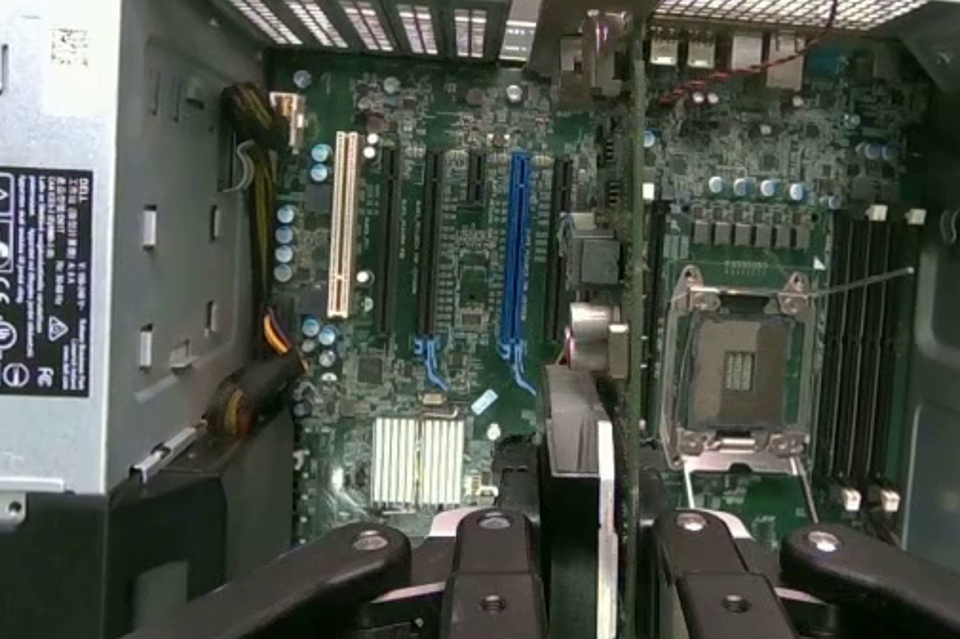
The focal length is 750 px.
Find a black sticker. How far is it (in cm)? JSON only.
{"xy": [10, 229], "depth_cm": 20.6}
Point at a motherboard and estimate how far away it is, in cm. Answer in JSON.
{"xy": [457, 261], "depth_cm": 36.1}
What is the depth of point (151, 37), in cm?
22.7
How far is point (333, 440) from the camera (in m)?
0.36
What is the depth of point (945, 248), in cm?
36.7
